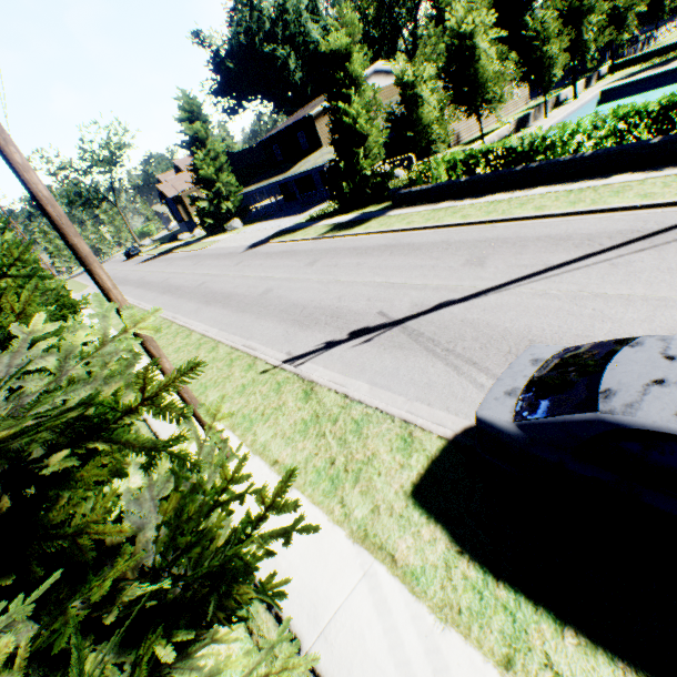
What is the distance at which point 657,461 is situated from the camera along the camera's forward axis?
9.26ft

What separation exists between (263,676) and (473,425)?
4314 millimetres

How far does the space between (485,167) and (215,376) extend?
46.3ft

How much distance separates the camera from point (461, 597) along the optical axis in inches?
142

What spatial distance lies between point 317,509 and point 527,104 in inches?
1852

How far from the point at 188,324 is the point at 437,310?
10.6 metres

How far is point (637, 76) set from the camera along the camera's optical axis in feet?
90.8

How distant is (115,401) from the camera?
183cm

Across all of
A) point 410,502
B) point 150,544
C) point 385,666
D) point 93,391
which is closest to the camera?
point 93,391

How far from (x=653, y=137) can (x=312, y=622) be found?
16.0m

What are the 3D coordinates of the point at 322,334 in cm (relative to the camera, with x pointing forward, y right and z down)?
(984, -45, -11)

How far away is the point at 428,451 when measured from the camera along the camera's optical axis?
17.1ft

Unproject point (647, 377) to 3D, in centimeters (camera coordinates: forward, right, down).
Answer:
(315, 269, 34)

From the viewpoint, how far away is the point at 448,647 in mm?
3323

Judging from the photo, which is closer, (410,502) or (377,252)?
(410,502)

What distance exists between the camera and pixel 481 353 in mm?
6798

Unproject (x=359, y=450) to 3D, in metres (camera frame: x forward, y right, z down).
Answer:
(5.70, 0.32, 1.78)

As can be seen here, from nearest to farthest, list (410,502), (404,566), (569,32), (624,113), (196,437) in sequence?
1. (196,437)
2. (404,566)
3. (410,502)
4. (624,113)
5. (569,32)

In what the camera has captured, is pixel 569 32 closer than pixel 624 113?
No

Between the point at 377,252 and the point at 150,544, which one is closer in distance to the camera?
the point at 150,544

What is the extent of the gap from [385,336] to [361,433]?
3.12m

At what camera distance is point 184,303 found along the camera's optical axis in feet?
61.0

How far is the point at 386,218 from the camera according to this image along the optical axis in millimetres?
17947
